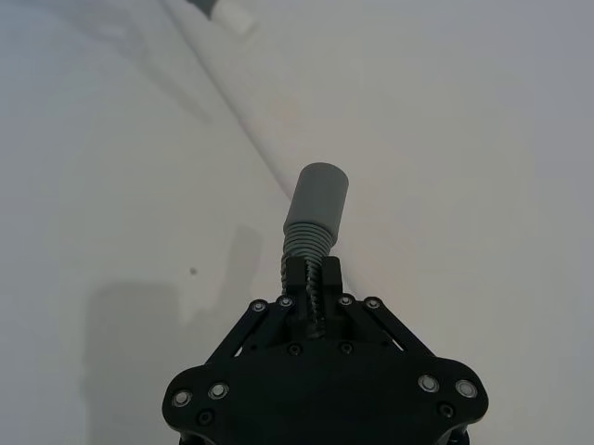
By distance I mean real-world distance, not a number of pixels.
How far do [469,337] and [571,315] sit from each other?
84mm

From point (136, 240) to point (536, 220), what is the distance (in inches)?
13.25

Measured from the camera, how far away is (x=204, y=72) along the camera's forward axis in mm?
405

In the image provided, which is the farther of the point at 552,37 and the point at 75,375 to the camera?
the point at 552,37

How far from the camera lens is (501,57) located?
33.6 centimetres

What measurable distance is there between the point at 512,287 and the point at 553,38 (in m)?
0.235

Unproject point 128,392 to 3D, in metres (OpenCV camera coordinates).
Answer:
(-0.094, 0.096, 0.205)

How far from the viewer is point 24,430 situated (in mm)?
176

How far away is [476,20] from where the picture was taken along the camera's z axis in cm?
34.8

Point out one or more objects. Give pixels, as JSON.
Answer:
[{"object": "cuff", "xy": [320, 199]}]

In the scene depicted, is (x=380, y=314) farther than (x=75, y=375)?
No

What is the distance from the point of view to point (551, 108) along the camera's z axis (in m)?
0.326

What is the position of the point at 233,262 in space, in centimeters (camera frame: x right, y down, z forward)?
(-5.0, 3.3, 29.7)

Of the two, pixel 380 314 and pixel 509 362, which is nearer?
pixel 380 314

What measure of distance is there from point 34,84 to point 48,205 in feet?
0.404

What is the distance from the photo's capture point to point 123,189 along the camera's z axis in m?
0.299

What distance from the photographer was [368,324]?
5.49 inches

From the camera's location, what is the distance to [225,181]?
0.350m
